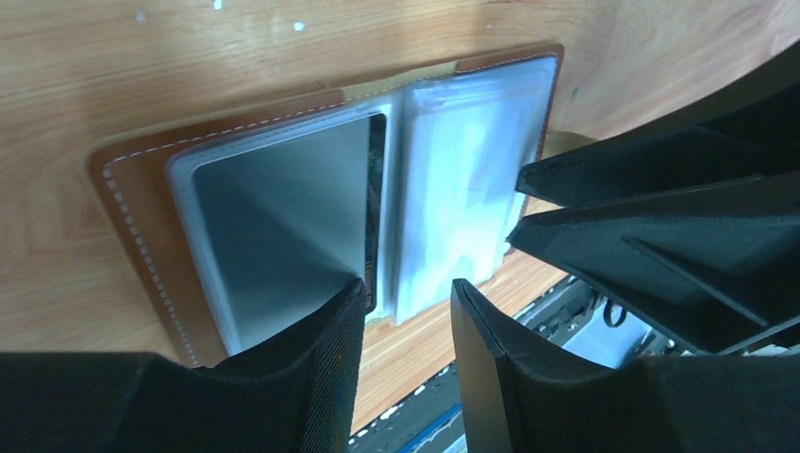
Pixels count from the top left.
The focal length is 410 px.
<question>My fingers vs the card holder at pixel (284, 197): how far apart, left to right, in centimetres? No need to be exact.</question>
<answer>For the card holder at pixel (284, 197): 3 centimetres to the left.</answer>
